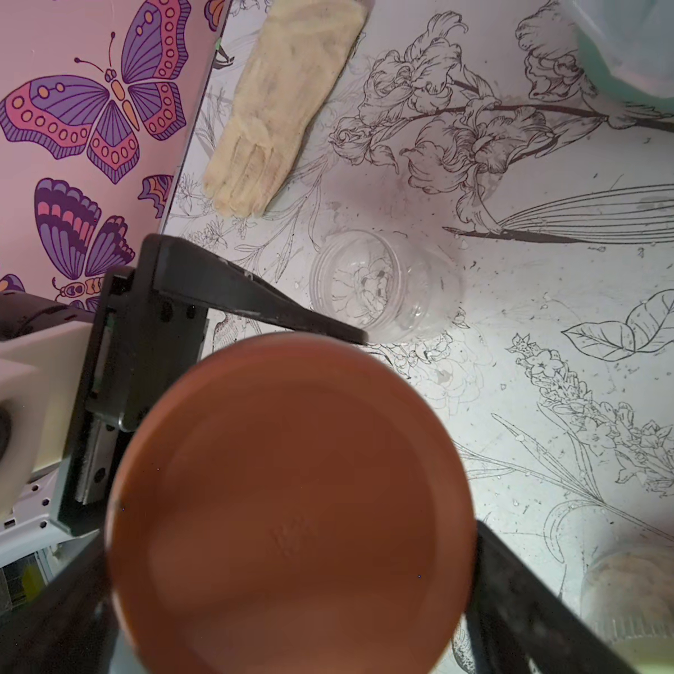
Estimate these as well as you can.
Input: Could you work out how far sideways the hand must move to line up with the empty lidless jar near (380, 285)? Round it.
Output: 5 cm to the right
Input: Compute the distance along the gripper's forward axis from the finger tips to the empty lidless jar near (380, 285). Round it.
Output: 15 cm
Input: How big a vertical shift, in the gripper's own frame, aims the gripper at the empty lidless jar near (380, 285)? Round it.
Output: 1 cm up
